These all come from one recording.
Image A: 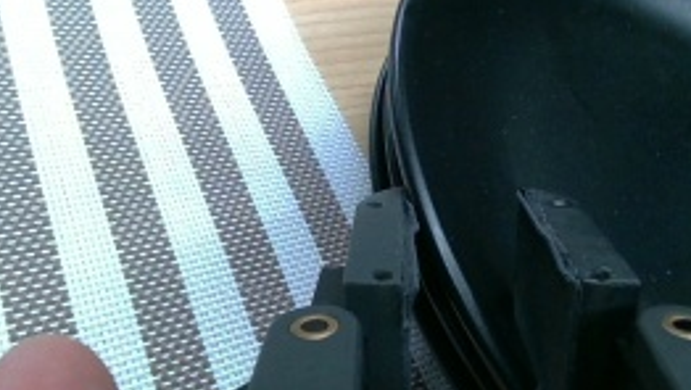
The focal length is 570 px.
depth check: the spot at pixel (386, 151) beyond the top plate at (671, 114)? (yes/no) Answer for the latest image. No
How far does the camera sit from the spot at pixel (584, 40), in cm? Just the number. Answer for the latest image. 19.9
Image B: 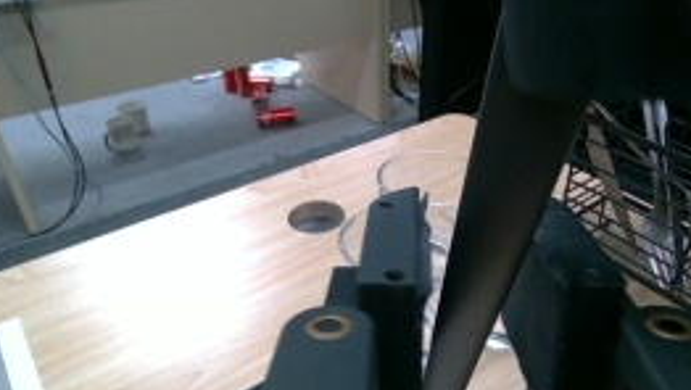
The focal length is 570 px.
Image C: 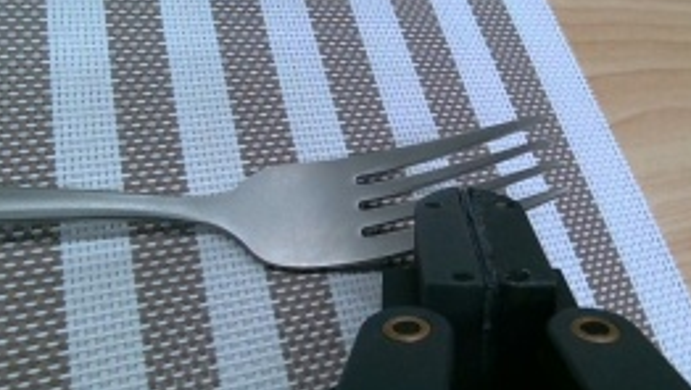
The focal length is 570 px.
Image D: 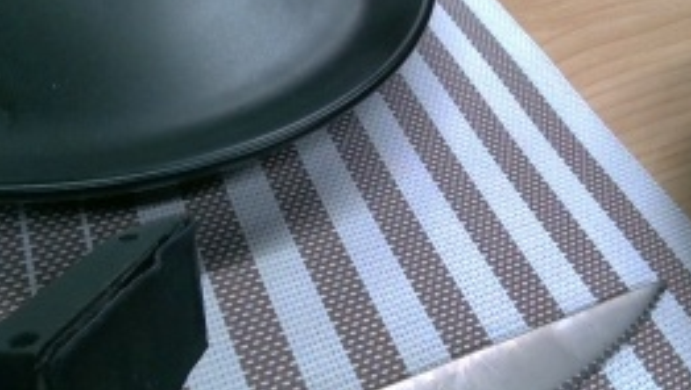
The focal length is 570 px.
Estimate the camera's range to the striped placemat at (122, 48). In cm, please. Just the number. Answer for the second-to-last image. 13.0
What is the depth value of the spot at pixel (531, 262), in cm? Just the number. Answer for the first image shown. 9.2
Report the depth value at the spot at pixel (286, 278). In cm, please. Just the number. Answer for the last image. 14.4
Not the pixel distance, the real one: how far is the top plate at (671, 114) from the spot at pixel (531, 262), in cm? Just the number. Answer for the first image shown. 14.8
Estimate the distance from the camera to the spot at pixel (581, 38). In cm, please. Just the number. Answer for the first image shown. 19.9
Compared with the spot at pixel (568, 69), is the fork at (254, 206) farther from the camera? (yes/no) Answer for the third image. No
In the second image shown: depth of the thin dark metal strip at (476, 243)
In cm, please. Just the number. 6.9
